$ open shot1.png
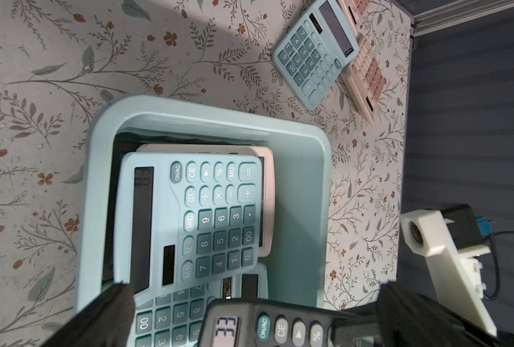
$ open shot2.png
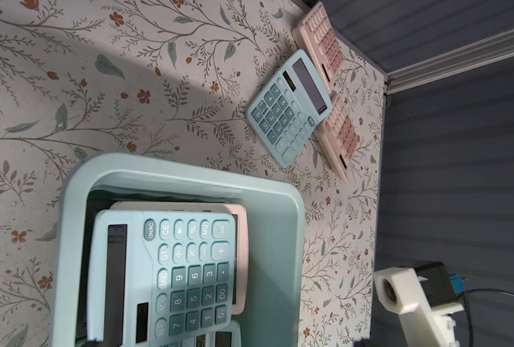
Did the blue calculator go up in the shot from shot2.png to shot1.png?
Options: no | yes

yes

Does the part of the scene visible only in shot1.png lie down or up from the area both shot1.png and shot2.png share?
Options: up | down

down

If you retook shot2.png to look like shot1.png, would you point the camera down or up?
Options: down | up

down

